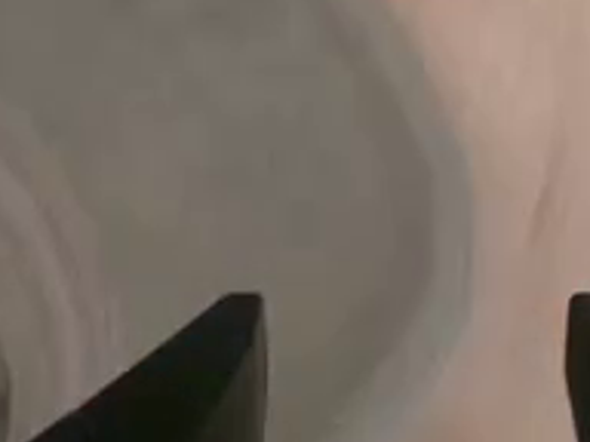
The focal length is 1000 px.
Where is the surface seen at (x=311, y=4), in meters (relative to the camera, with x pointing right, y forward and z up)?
(0.004, 0.200, 0.044)

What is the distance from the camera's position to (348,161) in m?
0.207

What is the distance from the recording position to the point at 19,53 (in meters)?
0.191

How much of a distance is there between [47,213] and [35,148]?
0.042 feet

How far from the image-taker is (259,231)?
0.671 ft

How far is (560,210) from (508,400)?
0.146 ft

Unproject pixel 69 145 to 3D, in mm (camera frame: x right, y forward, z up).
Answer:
(-44, 196, 15)

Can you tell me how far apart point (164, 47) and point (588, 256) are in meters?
0.102

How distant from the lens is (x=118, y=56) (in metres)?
0.194

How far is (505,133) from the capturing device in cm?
21.0

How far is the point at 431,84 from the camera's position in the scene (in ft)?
0.677

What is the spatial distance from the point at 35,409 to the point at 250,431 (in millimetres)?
117

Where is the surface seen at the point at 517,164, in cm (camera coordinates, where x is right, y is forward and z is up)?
(4.8, 21.2, 1.2)

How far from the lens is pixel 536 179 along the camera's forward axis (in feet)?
0.700

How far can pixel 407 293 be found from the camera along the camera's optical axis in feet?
0.703

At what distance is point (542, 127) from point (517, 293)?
0.037 m

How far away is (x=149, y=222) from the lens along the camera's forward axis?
200mm

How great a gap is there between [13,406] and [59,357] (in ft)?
0.042
